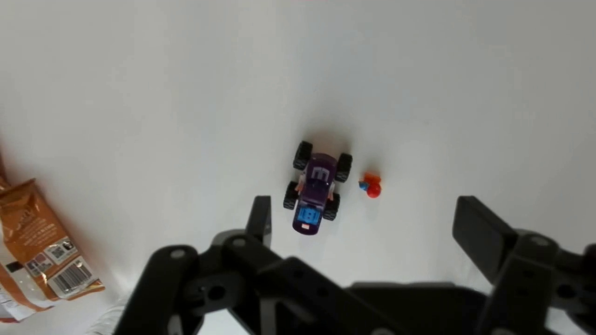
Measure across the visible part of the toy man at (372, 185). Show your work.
True size ≈ 2.4 cm
Opposite edges: (362, 177), (381, 191)
Size in the image = √((381 - 362)² + (191 - 177)²) = 24 px
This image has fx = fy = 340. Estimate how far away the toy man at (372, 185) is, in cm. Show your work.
Distance = focal length × true size / size in the image = 340 × 2.4 / 24 = 34.0 cm
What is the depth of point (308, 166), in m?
0.314
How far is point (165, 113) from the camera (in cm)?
34.6
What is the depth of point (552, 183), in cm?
33.3
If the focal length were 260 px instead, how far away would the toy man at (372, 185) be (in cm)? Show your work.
Distance = focal length × true size / size in the image = 260 × 2.4 / 24 = 26.0 cm
